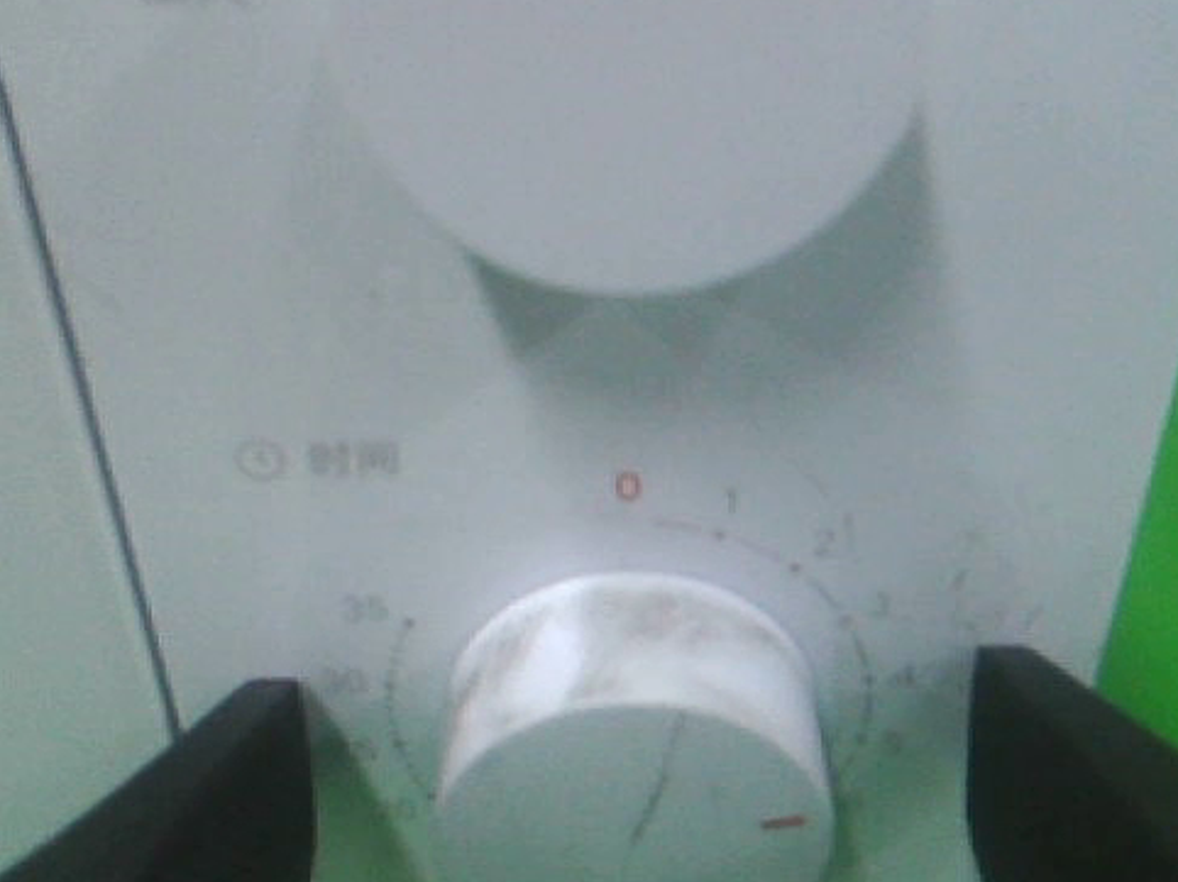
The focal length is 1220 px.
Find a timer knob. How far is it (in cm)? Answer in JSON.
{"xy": [636, 817], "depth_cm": 10.9}
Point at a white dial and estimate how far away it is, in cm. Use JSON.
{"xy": [631, 89], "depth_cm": 7.5}
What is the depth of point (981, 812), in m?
0.118
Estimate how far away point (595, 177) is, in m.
0.078
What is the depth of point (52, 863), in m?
0.083
